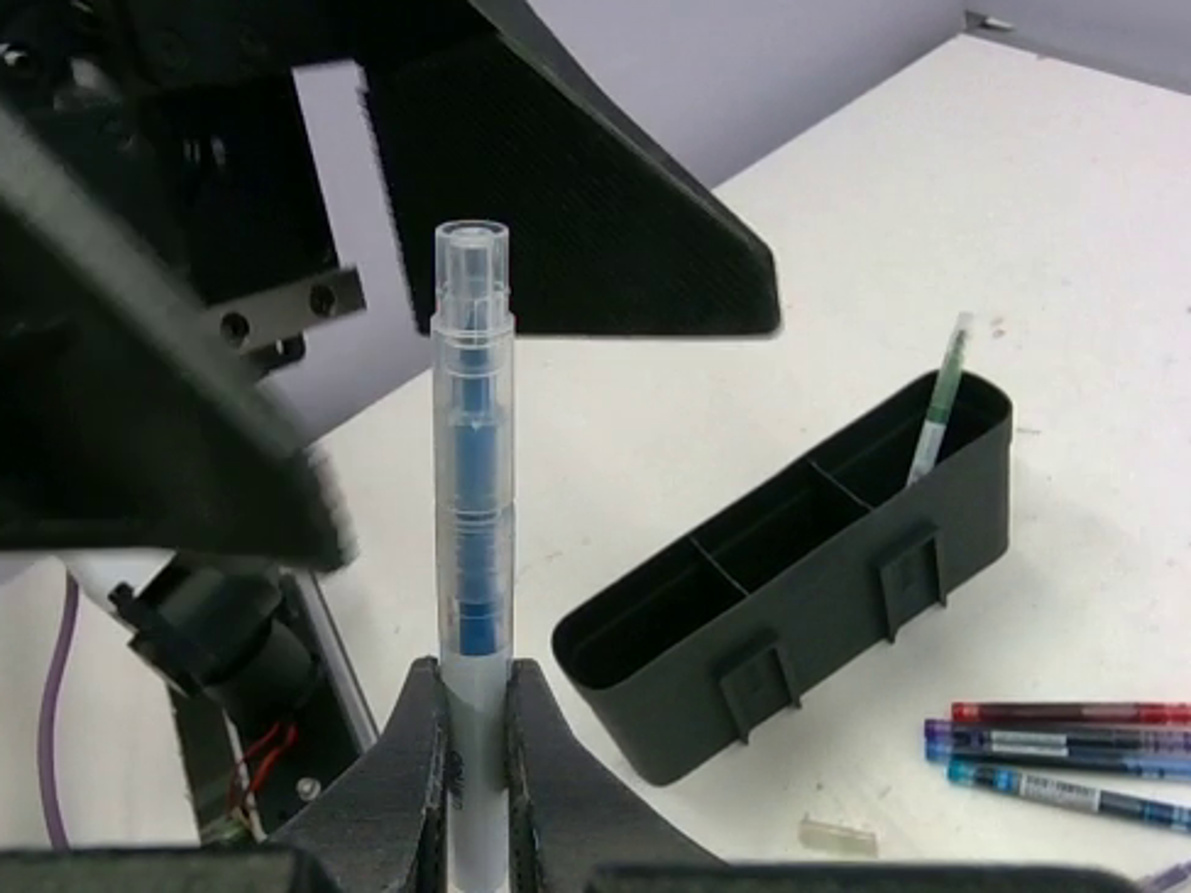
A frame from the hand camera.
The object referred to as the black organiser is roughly 23.1 cm long.
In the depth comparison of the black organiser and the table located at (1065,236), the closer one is the black organiser.
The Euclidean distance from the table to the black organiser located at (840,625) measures 35.4 cm.
